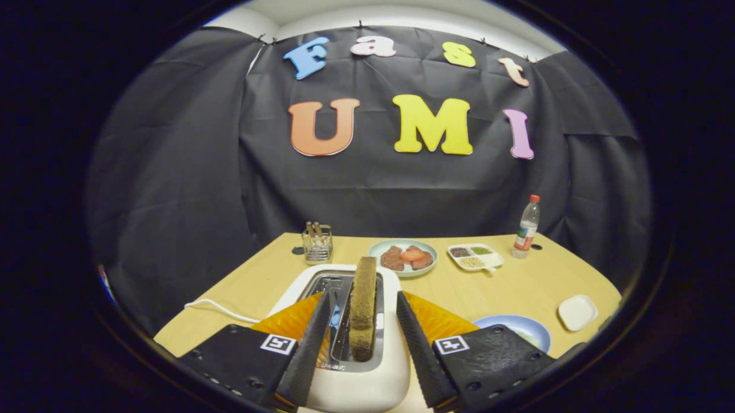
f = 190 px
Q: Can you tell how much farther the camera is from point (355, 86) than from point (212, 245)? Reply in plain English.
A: Point (355, 86) sits 0.126 m further back.
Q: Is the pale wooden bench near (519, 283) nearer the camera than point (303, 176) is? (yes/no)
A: Yes.
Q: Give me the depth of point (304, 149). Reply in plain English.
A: 0.788 m or so.
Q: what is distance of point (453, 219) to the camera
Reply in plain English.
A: Its depth is about 0.804 m.
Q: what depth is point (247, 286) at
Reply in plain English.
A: I'd say 0.371 m.
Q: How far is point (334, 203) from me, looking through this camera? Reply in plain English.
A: Point (334, 203) sits about 0.826 m away.
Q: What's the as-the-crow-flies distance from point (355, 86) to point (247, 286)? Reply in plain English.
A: Approximately 0.981 m.
